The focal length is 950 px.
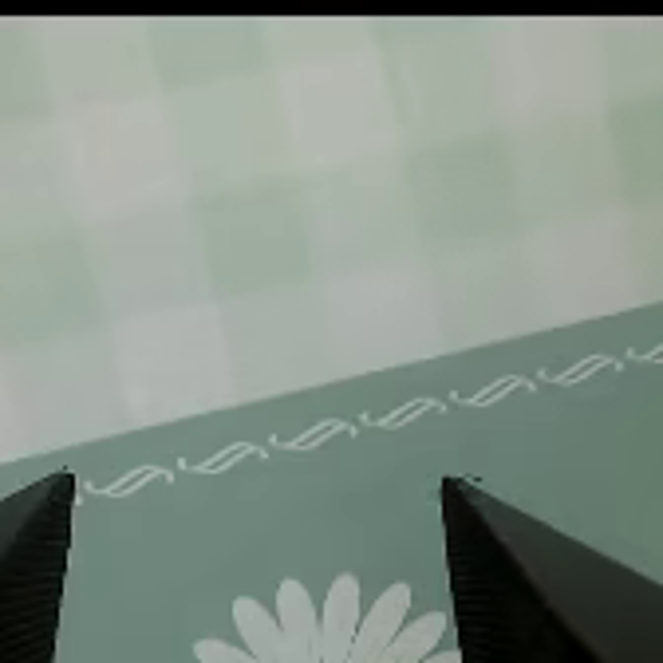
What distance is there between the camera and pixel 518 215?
0.35 metres

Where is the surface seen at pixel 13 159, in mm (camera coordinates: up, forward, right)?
(59, 319, -108)

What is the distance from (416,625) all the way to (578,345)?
0.12 metres

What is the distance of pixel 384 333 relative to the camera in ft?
1.14

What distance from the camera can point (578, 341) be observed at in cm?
36.2

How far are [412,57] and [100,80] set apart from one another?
0.11 meters

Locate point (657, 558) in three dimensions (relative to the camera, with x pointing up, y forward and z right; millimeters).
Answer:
(-89, 376, 127)

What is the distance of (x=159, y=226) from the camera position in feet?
1.08

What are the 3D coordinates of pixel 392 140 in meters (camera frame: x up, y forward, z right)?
(0.068, 0.342, 0.022)

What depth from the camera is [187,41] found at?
0.33 m

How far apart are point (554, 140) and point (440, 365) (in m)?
0.09

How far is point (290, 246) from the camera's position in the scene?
0.34 metres

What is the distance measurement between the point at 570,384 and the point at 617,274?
4.5 cm

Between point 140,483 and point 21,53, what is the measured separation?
155mm

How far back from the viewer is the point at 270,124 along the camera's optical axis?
1.094ft

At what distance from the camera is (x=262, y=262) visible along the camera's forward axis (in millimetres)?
338

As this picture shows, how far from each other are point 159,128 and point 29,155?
4.5cm

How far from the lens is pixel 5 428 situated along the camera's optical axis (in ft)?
1.08
